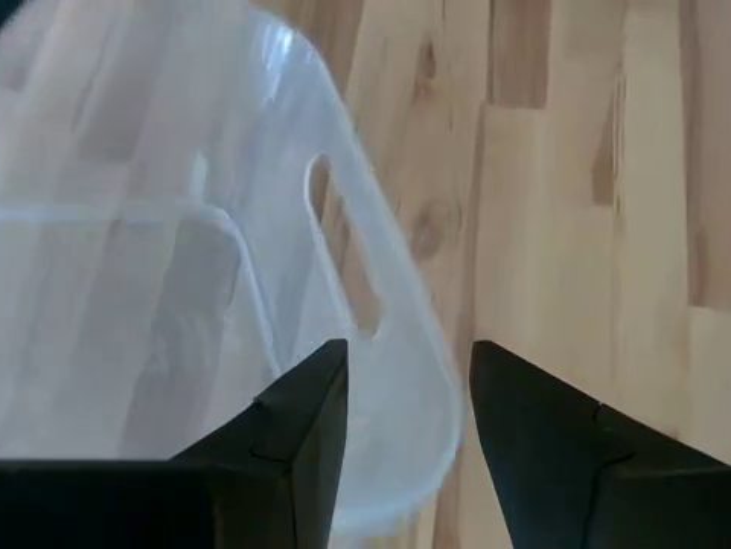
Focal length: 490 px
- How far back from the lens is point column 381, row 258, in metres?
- About 0.300 m
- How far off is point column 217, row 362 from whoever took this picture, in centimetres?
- About 28.7 cm
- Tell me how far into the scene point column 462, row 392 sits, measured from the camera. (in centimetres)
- About 27.6 cm
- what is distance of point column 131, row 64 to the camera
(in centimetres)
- About 34.8 cm
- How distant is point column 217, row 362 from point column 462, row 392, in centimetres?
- About 14.2 cm
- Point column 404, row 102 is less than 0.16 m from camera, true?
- No
